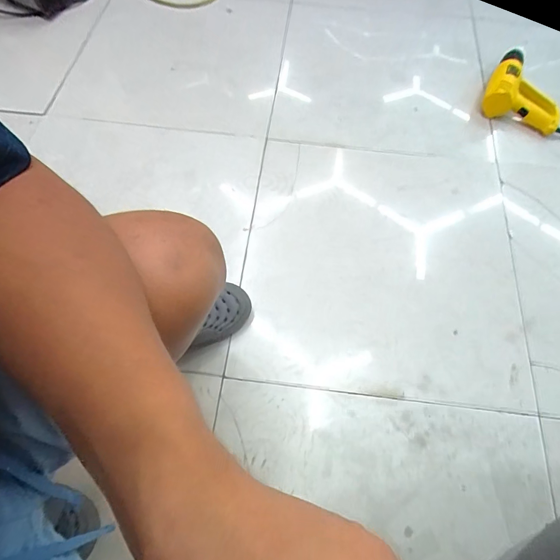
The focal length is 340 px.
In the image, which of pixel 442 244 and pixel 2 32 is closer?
pixel 442 244

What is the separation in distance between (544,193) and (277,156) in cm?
67.7

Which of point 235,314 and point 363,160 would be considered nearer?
point 235,314

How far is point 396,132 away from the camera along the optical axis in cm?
81.7

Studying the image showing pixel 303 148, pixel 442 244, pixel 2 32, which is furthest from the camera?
pixel 2 32

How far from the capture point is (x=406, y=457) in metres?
0.628

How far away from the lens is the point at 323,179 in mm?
799

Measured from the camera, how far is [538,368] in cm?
65.4

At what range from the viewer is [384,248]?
737 millimetres

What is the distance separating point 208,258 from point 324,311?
1.489 feet

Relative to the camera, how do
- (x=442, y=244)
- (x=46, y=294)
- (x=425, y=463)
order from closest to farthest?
(x=46, y=294) < (x=425, y=463) < (x=442, y=244)

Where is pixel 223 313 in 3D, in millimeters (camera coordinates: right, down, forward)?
(-110, 63, 663)

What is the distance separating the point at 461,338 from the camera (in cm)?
67.4

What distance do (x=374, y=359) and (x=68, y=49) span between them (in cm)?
146.1

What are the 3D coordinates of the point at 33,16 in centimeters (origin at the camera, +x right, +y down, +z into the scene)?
(-85.0, -91.2, 115.0)

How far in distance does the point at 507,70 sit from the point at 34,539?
3.742ft

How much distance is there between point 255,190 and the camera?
0.793m

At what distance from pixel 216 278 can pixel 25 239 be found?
5.39 inches

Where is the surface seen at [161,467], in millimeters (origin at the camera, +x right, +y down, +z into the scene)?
(-43, 68, 128)

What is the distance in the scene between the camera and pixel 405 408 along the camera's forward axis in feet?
2.083

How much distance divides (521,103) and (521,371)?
1.975 feet

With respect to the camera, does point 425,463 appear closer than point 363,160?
Yes

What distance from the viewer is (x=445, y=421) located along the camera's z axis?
620 millimetres
